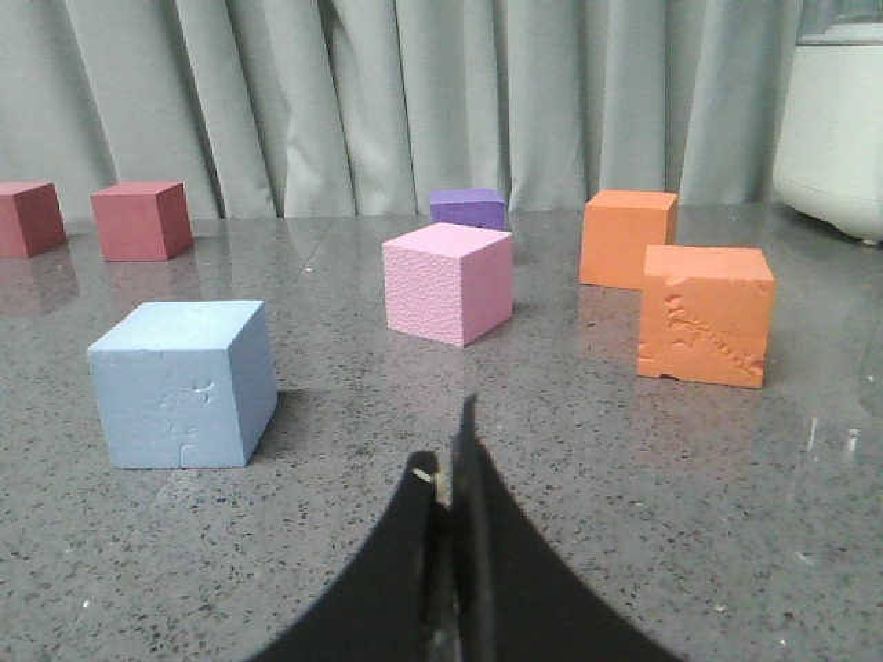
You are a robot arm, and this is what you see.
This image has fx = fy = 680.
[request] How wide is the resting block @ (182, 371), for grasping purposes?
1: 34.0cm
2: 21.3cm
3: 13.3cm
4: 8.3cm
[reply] 4: 8.3cm
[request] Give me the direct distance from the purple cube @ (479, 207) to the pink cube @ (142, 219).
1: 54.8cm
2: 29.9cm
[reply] 2: 29.9cm
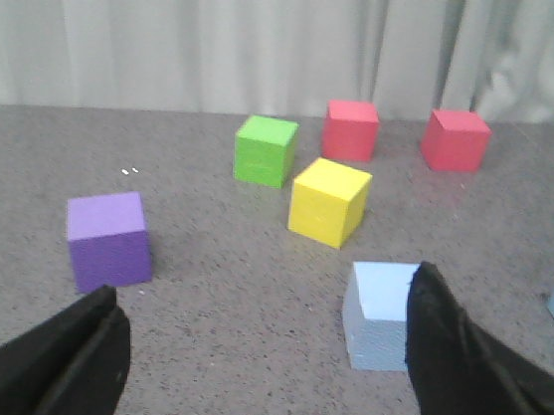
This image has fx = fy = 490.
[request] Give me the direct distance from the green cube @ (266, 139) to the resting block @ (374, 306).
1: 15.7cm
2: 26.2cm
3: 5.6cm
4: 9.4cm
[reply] 2: 26.2cm
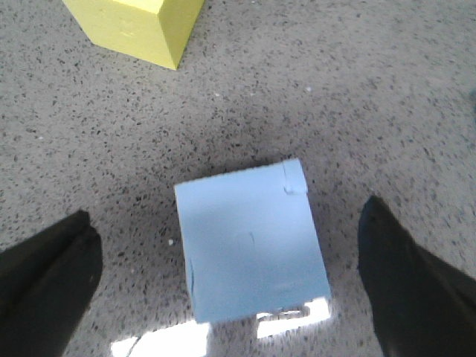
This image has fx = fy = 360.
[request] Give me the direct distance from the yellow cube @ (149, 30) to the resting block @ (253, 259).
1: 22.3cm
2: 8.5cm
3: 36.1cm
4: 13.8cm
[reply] 4: 13.8cm
